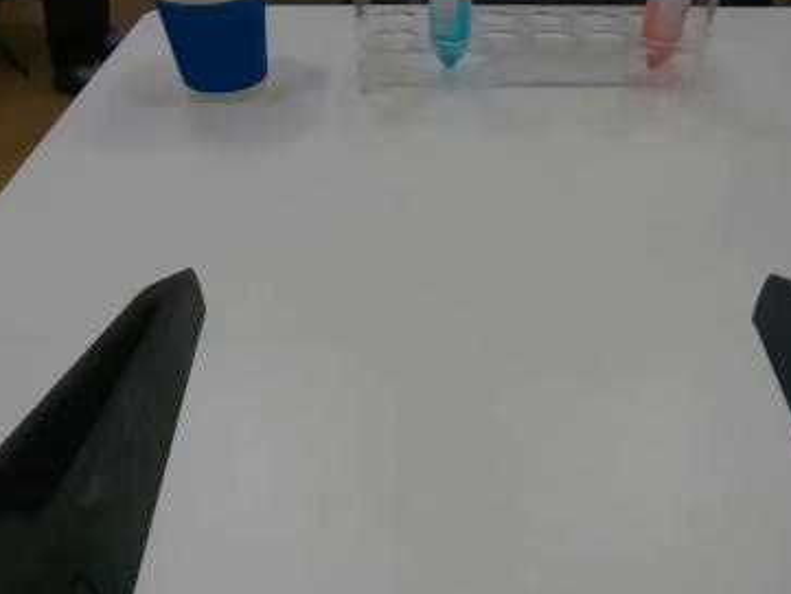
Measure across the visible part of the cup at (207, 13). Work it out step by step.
Physical size ≈ 6.3 cm
Edge pixels: (160, 15), (263, 12)
Size in pixels = √((263 - 160)² + (15 - 12)²) = 103 px
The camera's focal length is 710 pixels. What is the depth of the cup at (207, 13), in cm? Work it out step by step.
Depth = focal length × physical size / size in pixels = 710 × 6.3 / 103 = 43.4 cm
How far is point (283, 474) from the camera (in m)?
0.261
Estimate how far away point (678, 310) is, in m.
0.328
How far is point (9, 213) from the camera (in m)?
0.383
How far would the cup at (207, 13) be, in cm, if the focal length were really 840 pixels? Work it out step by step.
Depth = focal length × physical size / size in pixels = 840 × 6.3 / 103 = 51.4 cm
